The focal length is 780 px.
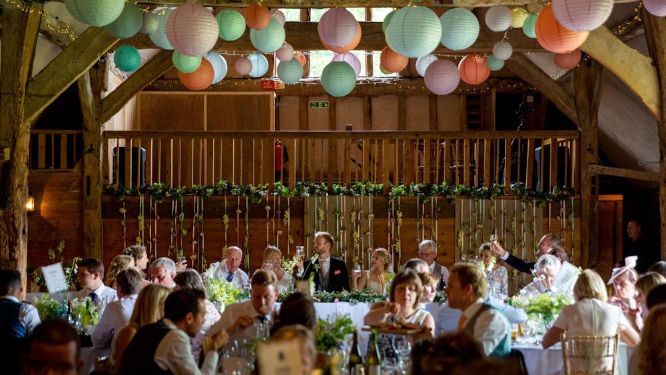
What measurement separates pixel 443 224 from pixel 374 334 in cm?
714

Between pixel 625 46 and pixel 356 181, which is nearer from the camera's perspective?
pixel 625 46

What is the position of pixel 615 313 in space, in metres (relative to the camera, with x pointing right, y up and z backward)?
(1.85, -0.82, -5.14)

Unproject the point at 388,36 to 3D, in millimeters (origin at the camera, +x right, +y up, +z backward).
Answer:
(447, 1210, -6305)

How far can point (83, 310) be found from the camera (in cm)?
612

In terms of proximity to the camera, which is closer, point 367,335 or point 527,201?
point 367,335

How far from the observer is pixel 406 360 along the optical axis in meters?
4.26

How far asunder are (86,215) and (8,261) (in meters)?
2.90

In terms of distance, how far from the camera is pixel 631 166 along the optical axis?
12914mm

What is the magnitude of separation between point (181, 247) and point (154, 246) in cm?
42

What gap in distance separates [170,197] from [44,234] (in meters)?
1.88

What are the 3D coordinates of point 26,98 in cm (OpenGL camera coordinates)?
(-321, 93, -821)

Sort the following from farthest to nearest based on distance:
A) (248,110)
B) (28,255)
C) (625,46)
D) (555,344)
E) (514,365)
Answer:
(248,110) → (28,255) → (625,46) → (555,344) → (514,365)

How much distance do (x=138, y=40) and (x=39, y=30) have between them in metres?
2.02

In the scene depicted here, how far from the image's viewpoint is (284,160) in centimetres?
1474

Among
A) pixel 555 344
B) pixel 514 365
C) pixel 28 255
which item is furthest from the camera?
pixel 28 255

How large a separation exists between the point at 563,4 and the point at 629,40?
188 inches

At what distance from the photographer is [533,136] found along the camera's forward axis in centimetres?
1108

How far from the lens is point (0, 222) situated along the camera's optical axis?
26.8 feet

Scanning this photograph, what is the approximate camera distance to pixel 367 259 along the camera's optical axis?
11.0 m

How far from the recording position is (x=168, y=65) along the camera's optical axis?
11.6 metres

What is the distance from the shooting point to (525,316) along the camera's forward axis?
5.97 metres

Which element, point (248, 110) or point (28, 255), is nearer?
point (28, 255)
